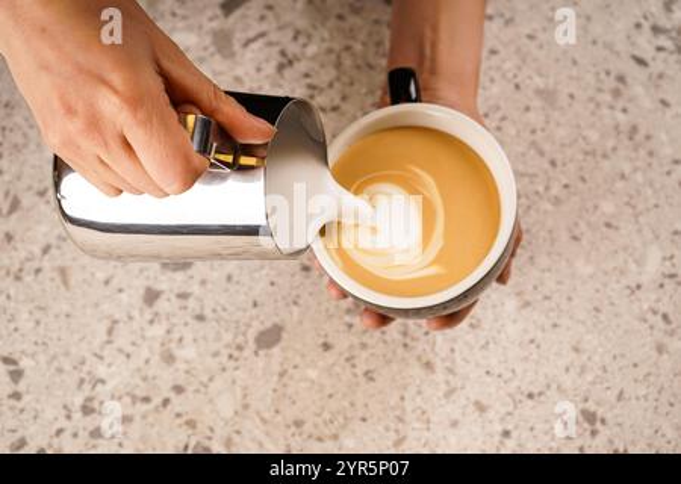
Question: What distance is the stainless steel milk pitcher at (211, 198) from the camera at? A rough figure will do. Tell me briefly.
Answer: I'd estimate 0.49 m.

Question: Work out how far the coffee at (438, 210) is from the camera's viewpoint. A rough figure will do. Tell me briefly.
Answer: The depth is 0.56 m.

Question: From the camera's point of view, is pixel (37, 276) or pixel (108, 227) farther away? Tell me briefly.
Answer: Pixel (37, 276) is farther.

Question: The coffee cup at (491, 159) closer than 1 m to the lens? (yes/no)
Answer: Yes.

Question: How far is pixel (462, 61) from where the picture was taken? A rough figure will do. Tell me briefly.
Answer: Depth: 0.64 m.

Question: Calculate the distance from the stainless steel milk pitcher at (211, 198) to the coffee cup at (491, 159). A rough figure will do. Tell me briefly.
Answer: Roughly 0.16 m.

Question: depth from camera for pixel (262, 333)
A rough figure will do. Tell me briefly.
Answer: Looks like 0.64 m.

